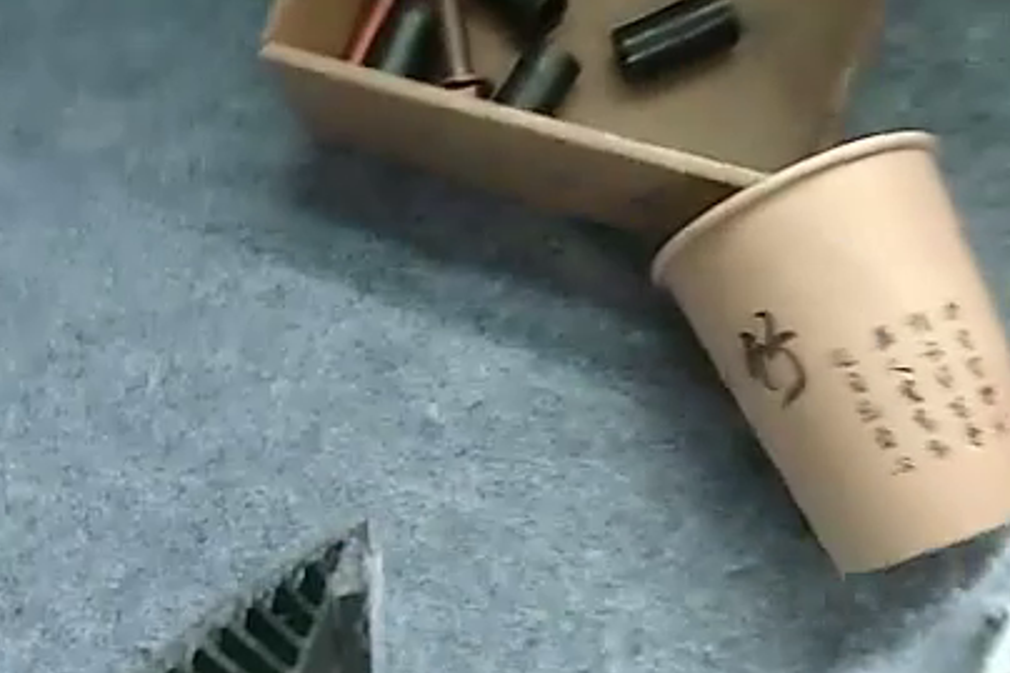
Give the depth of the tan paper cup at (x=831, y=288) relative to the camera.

The tan paper cup at (x=831, y=288) sits about 24.4 centimetres away.

